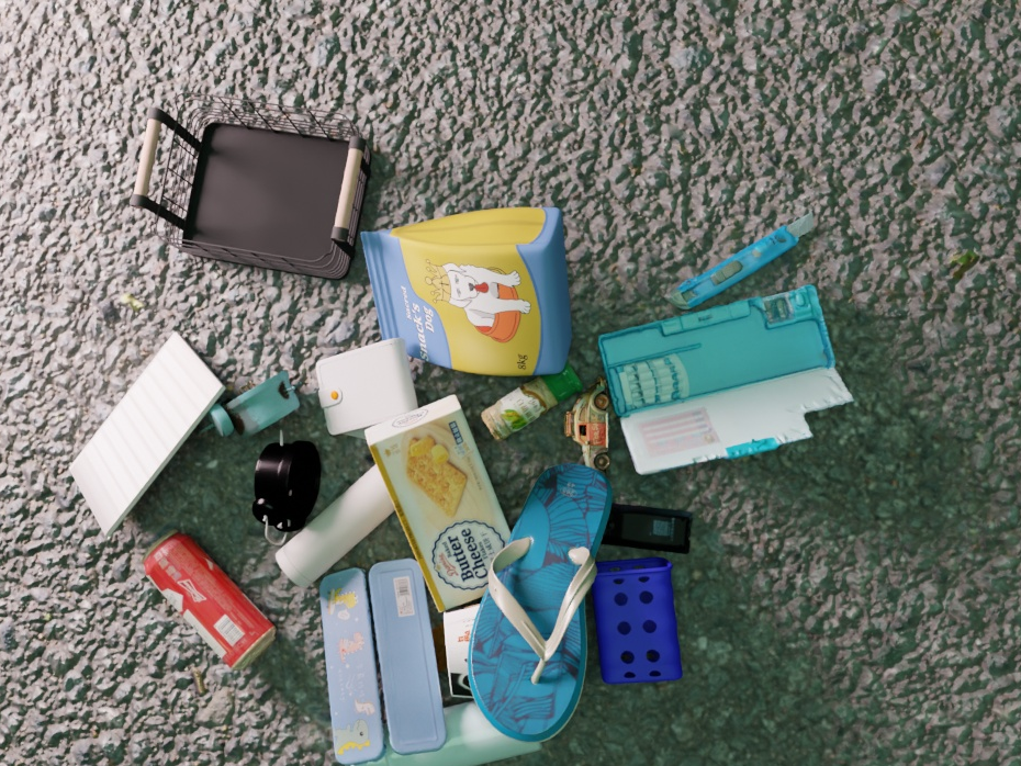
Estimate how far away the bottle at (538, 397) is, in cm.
109.6
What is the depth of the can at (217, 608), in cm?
113.7
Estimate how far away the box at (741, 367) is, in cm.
104.8
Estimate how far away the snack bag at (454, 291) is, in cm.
105.8
